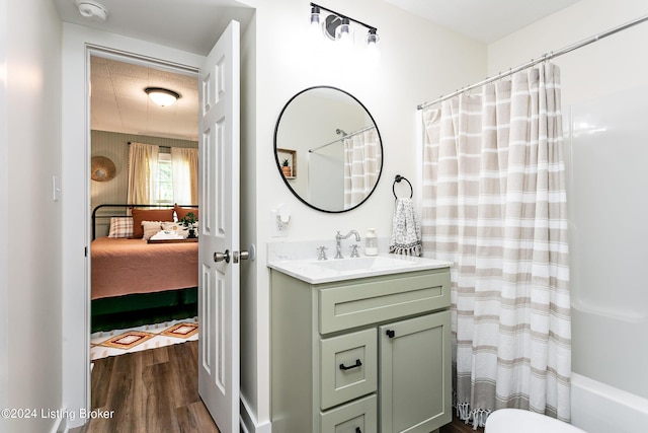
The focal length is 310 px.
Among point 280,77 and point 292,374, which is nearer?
point 292,374

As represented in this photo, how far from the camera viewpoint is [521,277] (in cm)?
161

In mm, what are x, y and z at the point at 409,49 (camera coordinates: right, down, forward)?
(596, -1164, 2182)

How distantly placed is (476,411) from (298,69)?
2.11m

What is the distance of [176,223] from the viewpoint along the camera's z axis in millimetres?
4977

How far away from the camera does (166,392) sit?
81.7 inches

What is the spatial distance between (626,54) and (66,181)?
3.33 metres

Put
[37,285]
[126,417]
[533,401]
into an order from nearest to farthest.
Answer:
1. [37,285]
2. [533,401]
3. [126,417]

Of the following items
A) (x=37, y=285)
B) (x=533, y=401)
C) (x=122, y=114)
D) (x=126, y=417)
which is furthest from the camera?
(x=122, y=114)

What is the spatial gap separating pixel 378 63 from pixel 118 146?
17.2 ft

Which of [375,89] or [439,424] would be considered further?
[375,89]

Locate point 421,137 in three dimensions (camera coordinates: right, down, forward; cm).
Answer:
(68, -55, 218)

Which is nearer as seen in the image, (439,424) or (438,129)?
(439,424)

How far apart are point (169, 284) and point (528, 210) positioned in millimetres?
3327

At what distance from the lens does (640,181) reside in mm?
1672

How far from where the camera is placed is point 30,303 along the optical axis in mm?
1171

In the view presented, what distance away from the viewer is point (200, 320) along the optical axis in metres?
2.04

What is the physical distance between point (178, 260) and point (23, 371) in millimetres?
2476

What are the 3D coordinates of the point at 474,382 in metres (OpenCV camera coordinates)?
(0.82, 0.91, 1.71)

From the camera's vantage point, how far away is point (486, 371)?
1701 mm

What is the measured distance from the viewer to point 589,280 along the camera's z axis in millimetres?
1808

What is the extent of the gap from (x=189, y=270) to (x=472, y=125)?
3126mm

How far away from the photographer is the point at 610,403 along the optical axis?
1316mm
